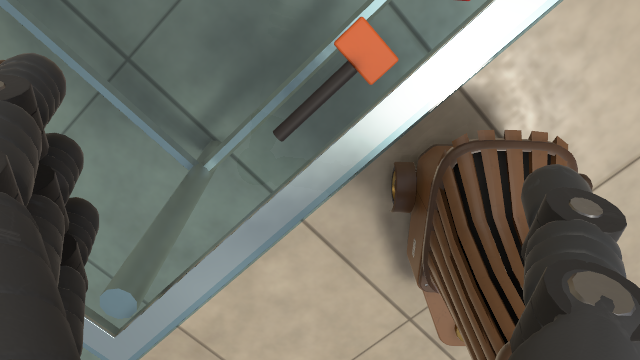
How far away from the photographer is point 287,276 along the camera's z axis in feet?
4.80

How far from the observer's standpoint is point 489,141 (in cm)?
100.2

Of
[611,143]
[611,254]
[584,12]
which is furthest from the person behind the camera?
[611,143]

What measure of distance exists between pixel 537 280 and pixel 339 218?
4.213 feet

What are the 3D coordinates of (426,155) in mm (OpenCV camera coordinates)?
(284, -65, 1189)

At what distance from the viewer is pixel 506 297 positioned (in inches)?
34.03

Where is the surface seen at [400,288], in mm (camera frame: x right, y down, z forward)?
(268, 361, 1484)

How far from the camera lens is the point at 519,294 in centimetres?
86.7

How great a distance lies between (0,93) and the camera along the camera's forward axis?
0.09m

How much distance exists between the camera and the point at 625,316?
0.08 m

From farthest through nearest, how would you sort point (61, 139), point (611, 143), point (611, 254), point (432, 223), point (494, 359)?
point (611, 143)
point (432, 223)
point (494, 359)
point (61, 139)
point (611, 254)

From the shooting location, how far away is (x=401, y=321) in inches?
60.57

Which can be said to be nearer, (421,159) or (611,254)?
(611,254)

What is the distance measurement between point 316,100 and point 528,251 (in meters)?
0.37

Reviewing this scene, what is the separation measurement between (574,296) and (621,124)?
4.738ft

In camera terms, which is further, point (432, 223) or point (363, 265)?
point (363, 265)

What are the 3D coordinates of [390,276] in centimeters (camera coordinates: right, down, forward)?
(23.2, 31.7, 146.5)

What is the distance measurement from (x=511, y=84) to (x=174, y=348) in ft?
4.57

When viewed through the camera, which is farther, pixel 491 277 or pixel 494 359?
pixel 491 277

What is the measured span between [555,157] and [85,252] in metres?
1.07

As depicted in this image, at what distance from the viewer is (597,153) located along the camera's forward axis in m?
1.30

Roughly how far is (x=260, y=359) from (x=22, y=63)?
5.394ft

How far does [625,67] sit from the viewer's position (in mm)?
1207
